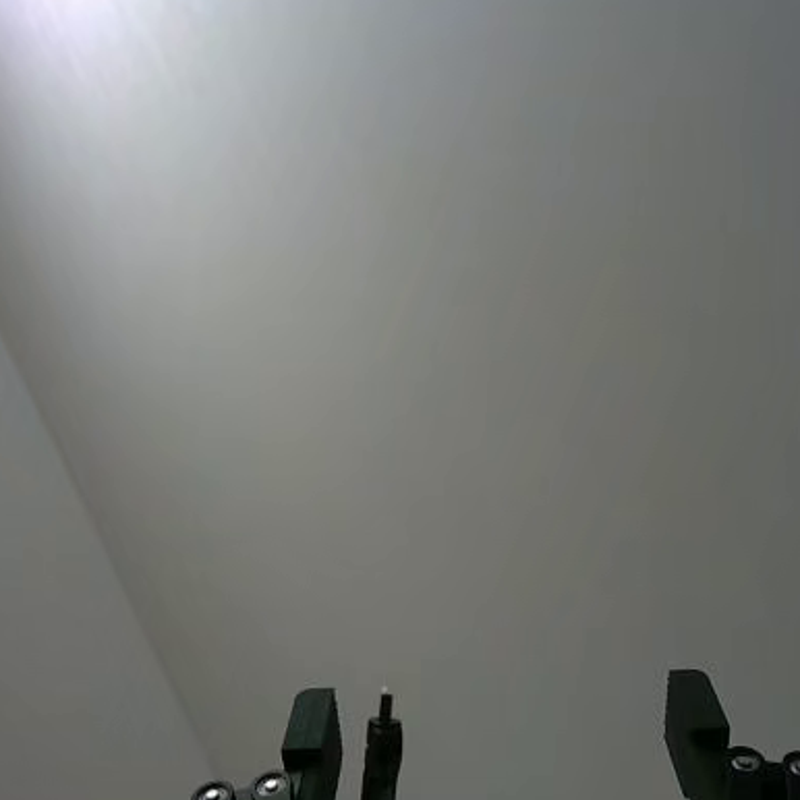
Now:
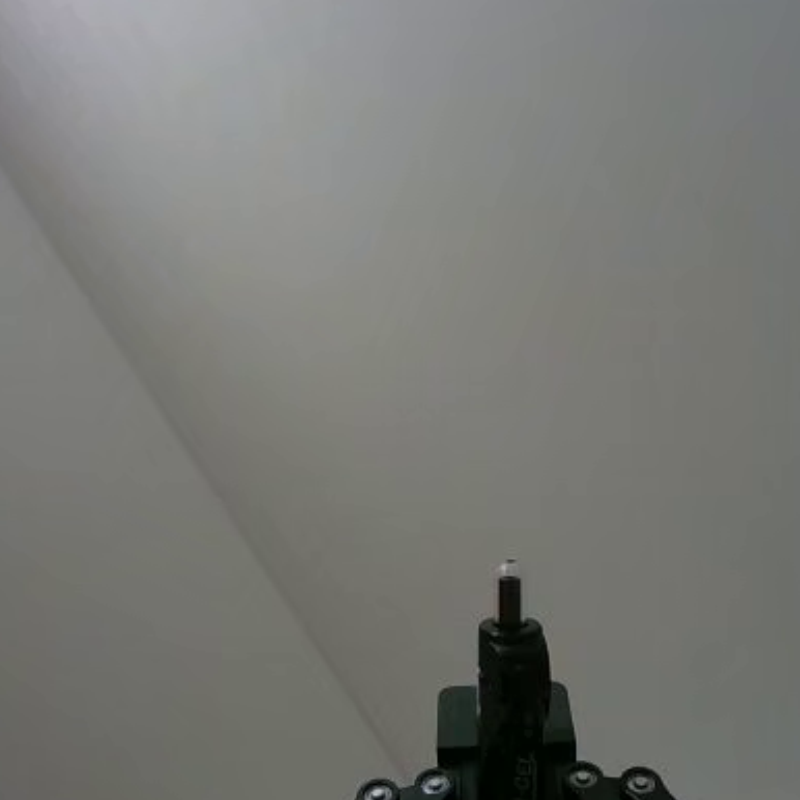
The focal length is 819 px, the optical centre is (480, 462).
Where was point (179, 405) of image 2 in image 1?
[132, 561]
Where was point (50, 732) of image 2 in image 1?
out of view
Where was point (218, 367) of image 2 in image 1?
[176, 535]
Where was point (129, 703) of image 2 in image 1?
out of view
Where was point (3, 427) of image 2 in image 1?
out of view
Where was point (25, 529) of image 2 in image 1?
out of view
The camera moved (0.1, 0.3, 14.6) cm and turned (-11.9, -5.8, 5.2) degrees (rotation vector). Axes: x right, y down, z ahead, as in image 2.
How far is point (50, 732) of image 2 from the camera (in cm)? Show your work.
Match in image 1: out of view, so can't triangulate
Depth ≈ 65.7 cm
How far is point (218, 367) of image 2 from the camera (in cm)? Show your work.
Match in image 1: (176, 535)
Lens distortion: small
With the camera's turn undone = (176, 535) rotated by (11.9, 5.8, -5.2) degrees = (267, 388)
Disparity in x = 267 − 218 = 49 px
Pixels from centre = 267 − 480 = -213 px
Depth = (focal length × move right − pixels from centre × move ahead) / disparity = (819 × 0.1 − (-213) × 14.6) / 49 = (81.9 − (-3109.8)) / 49 = 3191.7 / 49 = 65.1 cm
